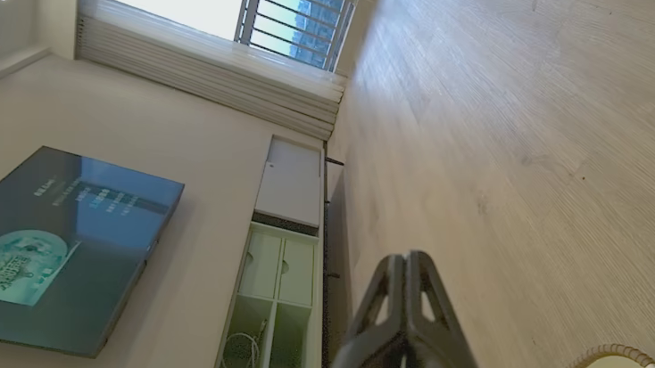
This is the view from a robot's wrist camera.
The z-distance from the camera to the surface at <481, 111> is 1.17 meters.
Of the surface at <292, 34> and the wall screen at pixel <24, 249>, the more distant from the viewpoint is the surface at <292, 34>.
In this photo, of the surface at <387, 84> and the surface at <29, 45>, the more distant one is the surface at <29, 45>.
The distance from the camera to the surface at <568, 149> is 0.76 meters.
